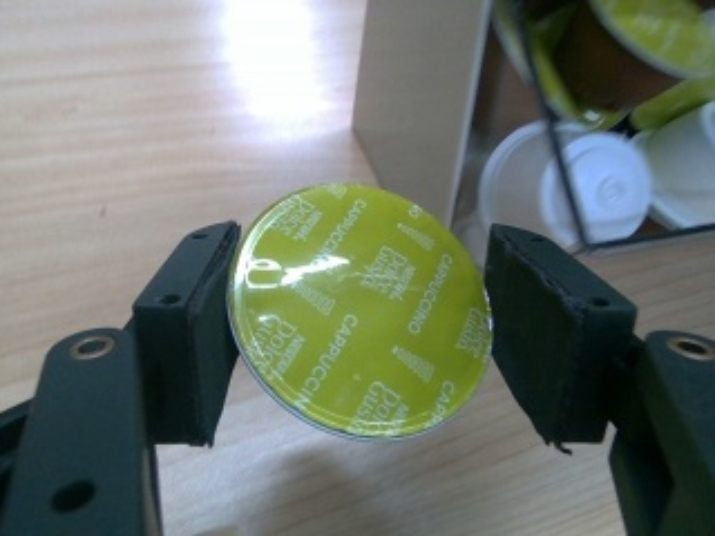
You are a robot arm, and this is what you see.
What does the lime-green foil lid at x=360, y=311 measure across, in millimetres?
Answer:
Around 51mm
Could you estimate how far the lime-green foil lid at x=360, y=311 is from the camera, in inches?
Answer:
Around 3.5in
